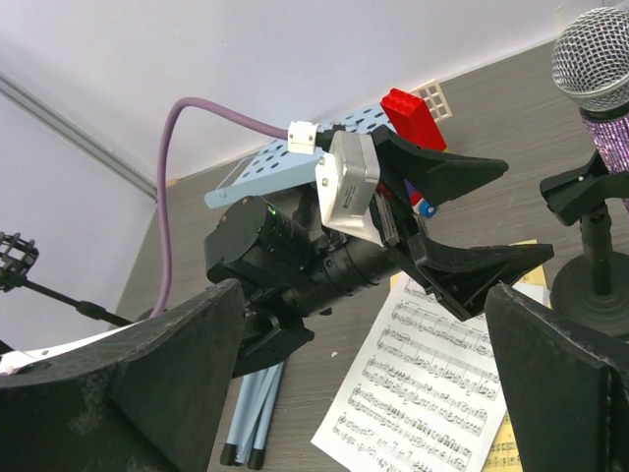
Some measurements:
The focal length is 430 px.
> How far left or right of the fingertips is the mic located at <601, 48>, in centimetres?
Relative to the jaws, the side-to-side position of the mic located at <601, 48> is 12.6cm right.
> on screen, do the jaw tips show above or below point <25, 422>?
The jaw tips appear above point <25, 422> in the photo.
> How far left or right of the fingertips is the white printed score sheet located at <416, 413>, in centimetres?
Relative to the jaws, the side-to-side position of the white printed score sheet located at <416, 413> is 5.6cm right.
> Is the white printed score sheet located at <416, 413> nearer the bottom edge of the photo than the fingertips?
Yes.
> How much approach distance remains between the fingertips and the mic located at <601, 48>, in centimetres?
The approach-axis offset between the TCP and the mic located at <601, 48> is 14.1cm.
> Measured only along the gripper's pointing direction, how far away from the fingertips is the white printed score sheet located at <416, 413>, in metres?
For the fingertips to be even with the white printed score sheet located at <416, 413>, the arm must advance 0.087m.
